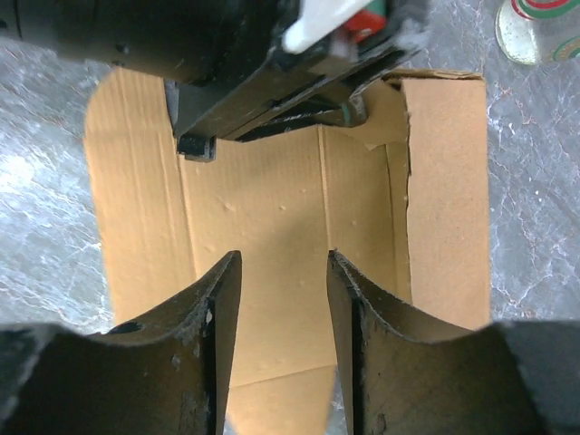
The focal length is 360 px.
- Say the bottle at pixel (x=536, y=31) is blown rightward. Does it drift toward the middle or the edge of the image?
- the edge
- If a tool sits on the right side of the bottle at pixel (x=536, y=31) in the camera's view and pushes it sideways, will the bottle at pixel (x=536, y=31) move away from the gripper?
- no
